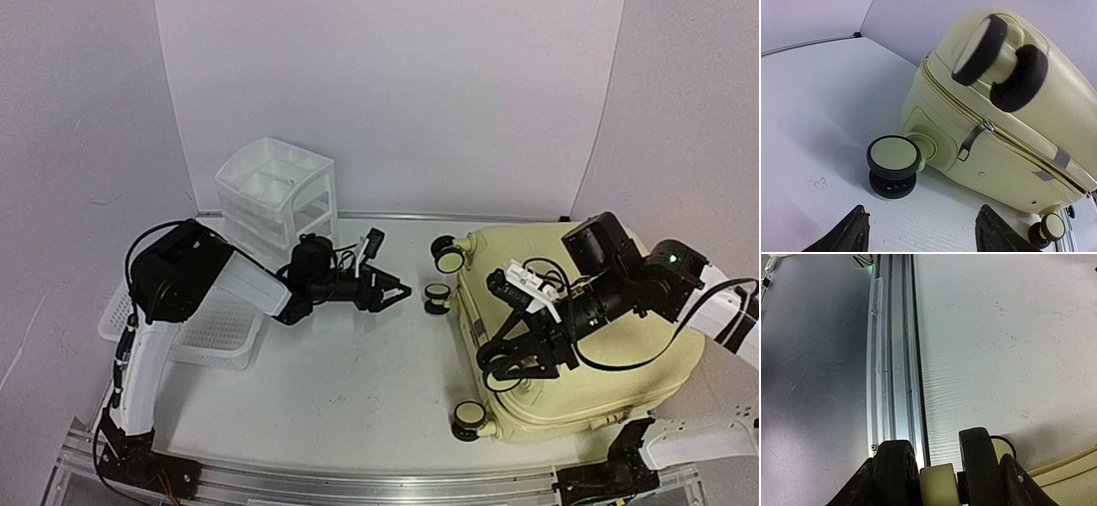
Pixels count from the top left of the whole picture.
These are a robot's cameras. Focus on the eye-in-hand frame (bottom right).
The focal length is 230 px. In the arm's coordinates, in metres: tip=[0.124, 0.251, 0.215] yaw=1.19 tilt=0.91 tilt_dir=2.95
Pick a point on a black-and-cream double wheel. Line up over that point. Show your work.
Black-and-cream double wheel: pixel (978, 462)
Where the gripper would land: (939, 467)
Error right in the image ≈ 0.018 m
Error up in the image ≈ 0.003 m
Image right, in the arm's axes = (cos(yaw), sin(yaw)) = (cos(1.19), sin(1.19)) = (0.372, 0.928)
Image up, in the arm's axes = (-sin(yaw), cos(yaw)) = (-0.928, 0.372)
Move = error right × image right + error up × image up = 0.018 × (0.372, 0.928) + 0.003 × (-0.928, 0.372) = (0.004, 0.018) m
Goal = tip + move = (0.124, 0.251) + (0.004, 0.018) = (0.128, 0.269) m
Distance to move = √(0.004² + 0.018²) = 0.018 m
Lined up before moving (within 0.02 m)? 0.018 < 0.02, so yes
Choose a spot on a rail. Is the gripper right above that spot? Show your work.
Rail: pixel (892, 343)
Where the gripper would land: (939, 467)
Error right in the image ≈ -0.132 m
Error up in the image ≈ 0.184 m
Image right, in the arm's axes = (cos(yaw), sin(yaw)) = (cos(1.19), sin(1.19)) = (0.372, 0.928)
Image up, in the arm's axes = (-sin(yaw), cos(yaw)) = (-0.928, 0.372)
Move = error right × image right + error up × image up = -0.132 × (0.372, 0.928) + 0.184 × (-0.928, 0.372) = (-0.220, -0.054) m
Goal = tip + move = (0.124, 0.251) + (-0.220, -0.054) = (-0.096, 0.197) m
Distance to move = √((-0.220)² + (-0.054)²) = 0.227 m
Lined up (within 0.02 m)? 0.227 ≥ 0.02, so no
